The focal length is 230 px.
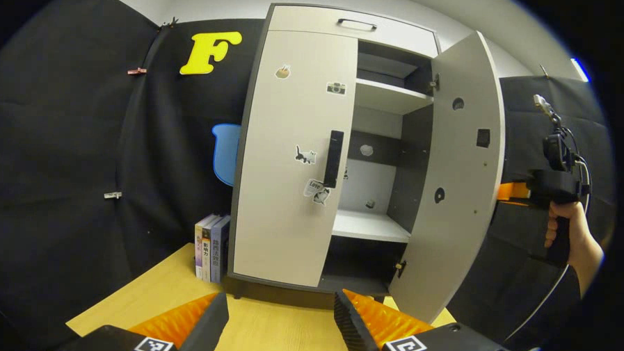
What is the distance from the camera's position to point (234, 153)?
3.083 ft

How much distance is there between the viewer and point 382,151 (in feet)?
2.841

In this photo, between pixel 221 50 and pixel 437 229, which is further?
pixel 221 50

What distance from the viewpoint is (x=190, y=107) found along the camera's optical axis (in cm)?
89.1

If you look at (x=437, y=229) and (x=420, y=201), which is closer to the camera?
(x=437, y=229)

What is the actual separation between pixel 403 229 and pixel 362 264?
0.231 m

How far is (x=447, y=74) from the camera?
17.73 inches

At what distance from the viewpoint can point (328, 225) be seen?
562mm

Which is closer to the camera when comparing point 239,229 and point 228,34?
point 239,229

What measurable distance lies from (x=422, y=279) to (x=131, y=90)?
1440mm

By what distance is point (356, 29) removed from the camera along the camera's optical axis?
20.24 inches

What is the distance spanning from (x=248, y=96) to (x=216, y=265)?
645 millimetres

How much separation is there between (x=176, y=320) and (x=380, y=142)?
0.891 meters

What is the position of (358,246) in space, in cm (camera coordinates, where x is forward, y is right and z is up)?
(88.0, 20.4, -33.3)

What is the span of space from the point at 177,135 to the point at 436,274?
3.728 ft

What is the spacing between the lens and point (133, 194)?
2.795 ft

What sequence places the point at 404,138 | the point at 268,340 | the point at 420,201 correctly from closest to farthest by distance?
the point at 268,340
the point at 420,201
the point at 404,138

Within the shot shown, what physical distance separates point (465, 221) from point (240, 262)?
0.596 m

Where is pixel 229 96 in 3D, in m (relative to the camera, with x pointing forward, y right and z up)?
(0.914, -0.365, 0.418)

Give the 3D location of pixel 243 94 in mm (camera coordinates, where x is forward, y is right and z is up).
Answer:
(922, -297, 424)

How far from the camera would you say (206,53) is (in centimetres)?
87.0

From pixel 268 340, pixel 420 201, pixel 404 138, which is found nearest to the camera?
pixel 268 340

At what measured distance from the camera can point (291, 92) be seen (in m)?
0.527
